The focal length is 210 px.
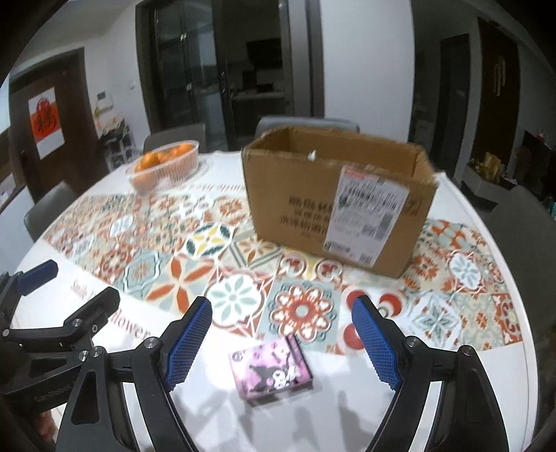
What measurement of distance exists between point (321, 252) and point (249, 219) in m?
0.16

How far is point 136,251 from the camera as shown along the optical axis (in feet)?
1.13

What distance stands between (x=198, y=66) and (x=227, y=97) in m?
0.42

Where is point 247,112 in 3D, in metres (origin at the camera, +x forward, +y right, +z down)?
(3.017, -0.552, -2.056)

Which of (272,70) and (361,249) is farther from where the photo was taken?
(272,70)

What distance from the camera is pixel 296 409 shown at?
6.36 inches

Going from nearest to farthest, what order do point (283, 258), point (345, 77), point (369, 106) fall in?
point (283, 258)
point (345, 77)
point (369, 106)

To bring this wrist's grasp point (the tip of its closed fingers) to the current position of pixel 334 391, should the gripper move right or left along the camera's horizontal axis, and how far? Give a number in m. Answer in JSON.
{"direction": "right", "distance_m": 0.053}

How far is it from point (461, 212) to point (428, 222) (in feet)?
0.47

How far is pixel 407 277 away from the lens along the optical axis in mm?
270

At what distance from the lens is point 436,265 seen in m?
0.28

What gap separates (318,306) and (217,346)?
0.13 m

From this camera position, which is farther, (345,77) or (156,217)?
(345,77)

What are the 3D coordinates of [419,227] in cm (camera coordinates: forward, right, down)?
(20.3, 15.4, -1.3)

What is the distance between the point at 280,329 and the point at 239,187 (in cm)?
36.1

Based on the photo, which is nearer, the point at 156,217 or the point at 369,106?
the point at 156,217

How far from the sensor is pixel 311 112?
4.273 ft

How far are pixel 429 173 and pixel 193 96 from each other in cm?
188.9

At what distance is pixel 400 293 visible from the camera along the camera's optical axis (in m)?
0.25

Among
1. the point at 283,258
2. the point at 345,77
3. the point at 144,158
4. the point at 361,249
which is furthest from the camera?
the point at 345,77

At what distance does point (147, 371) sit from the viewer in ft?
0.18

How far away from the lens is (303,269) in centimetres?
29.8

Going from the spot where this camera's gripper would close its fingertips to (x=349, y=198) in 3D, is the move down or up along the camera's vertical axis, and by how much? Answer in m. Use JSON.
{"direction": "up", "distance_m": 0.081}

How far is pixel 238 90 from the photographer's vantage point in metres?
3.10

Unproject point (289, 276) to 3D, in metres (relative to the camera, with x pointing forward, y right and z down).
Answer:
(0.291, 0.011, 0.050)

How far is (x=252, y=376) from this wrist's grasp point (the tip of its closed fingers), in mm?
102

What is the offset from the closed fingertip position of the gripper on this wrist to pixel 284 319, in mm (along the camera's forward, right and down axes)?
(113, 3, 58)
